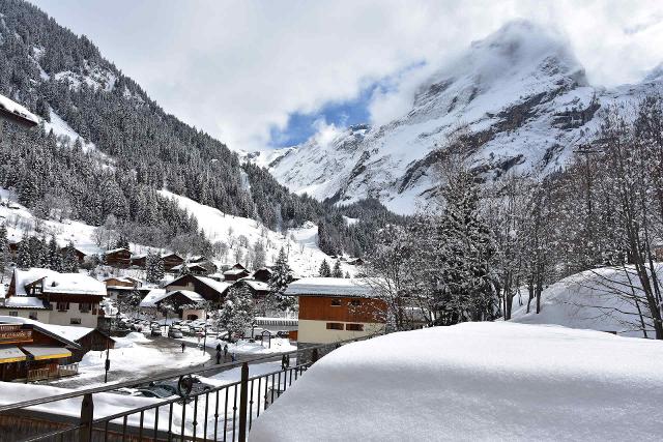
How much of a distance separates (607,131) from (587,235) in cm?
365

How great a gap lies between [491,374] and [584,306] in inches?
683

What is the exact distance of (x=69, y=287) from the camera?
52125 millimetres

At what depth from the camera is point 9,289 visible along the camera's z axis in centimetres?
5556

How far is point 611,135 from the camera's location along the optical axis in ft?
45.3

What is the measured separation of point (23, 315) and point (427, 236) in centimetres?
4802

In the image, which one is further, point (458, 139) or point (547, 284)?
point (547, 284)

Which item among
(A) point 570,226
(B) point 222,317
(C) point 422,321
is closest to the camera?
(A) point 570,226

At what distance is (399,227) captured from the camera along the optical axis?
24172 mm

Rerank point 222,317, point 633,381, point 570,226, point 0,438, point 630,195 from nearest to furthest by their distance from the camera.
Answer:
1. point 633,381
2. point 0,438
3. point 630,195
4. point 570,226
5. point 222,317

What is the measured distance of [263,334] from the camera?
191 ft

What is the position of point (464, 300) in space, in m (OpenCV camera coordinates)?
(5.79, 3.47, 19.69)

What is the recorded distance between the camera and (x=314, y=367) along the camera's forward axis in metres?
3.75

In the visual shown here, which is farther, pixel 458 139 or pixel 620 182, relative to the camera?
pixel 458 139

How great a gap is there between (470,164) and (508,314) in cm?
791

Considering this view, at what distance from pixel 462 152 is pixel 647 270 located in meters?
8.34

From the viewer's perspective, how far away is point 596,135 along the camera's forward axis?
1555cm

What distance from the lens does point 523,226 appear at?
70.5ft

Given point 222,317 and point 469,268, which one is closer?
point 469,268

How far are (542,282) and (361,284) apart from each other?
1177 cm

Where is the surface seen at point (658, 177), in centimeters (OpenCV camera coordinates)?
(929, -124, 1287)

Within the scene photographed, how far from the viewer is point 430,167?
21.9 m

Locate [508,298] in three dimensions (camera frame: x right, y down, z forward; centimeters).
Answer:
(871, 383, 2233)
